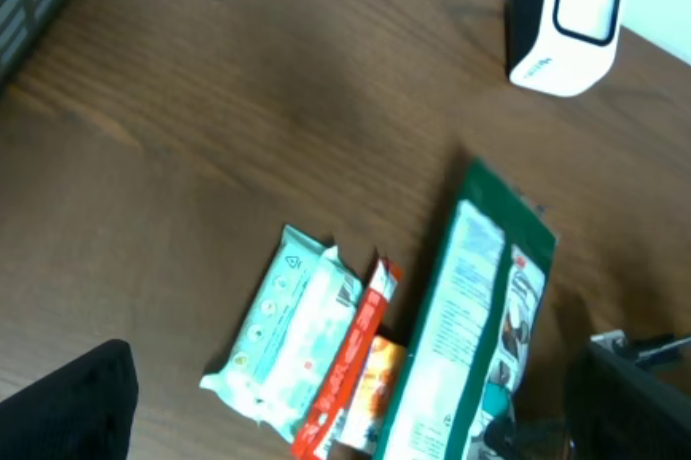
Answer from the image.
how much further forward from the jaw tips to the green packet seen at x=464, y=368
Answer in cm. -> 21.1
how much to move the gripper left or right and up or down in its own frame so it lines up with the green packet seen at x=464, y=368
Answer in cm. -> right 8.7, then down 21.4
